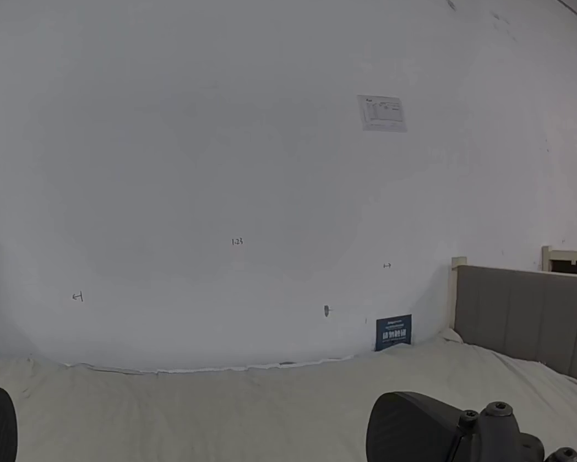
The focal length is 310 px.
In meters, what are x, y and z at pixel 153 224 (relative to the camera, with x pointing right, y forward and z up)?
(-0.495, 1.085, 0.024)

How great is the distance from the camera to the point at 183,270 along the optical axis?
1.103 m

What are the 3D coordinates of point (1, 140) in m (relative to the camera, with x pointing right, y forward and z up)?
(-1.232, 0.934, 0.429)

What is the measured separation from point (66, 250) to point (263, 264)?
2.570 feet

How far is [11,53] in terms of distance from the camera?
3.072ft

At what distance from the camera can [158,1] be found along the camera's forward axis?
3.632 ft

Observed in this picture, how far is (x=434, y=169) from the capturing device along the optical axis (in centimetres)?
136.2

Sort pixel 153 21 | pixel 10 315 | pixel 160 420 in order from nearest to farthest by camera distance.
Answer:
pixel 160 420 < pixel 10 315 < pixel 153 21

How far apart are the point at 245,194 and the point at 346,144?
0.467 m

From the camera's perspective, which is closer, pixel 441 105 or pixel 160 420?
pixel 160 420

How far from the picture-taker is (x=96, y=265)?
1.028 m

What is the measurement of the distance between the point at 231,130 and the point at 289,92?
0.301 metres

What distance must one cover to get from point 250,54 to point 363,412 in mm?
1334

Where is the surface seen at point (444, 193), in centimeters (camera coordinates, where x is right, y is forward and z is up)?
(72.9, 136.7, 17.0)

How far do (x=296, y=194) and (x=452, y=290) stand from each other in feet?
2.655

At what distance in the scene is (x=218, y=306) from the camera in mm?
1127

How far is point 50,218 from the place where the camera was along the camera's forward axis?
3.248 ft

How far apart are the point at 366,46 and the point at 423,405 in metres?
1.578

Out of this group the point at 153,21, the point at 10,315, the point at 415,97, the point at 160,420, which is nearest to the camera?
the point at 160,420

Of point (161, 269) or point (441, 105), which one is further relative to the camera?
point (441, 105)

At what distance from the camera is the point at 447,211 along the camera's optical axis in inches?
53.81

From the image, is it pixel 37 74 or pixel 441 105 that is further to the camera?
pixel 441 105

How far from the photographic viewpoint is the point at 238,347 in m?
1.134
